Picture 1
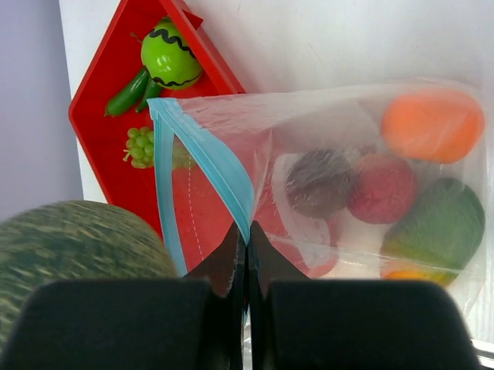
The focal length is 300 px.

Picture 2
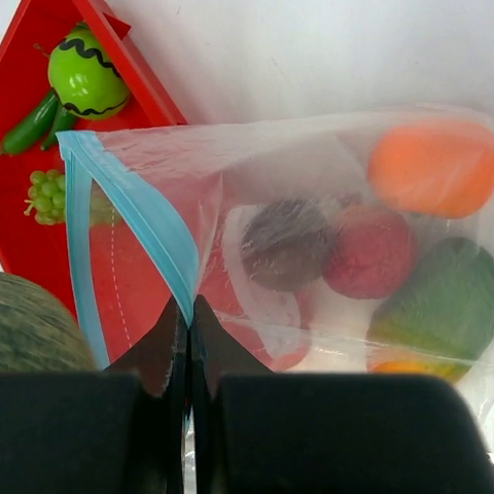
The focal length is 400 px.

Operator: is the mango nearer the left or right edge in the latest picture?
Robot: right
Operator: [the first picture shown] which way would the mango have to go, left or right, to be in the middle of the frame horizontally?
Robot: left
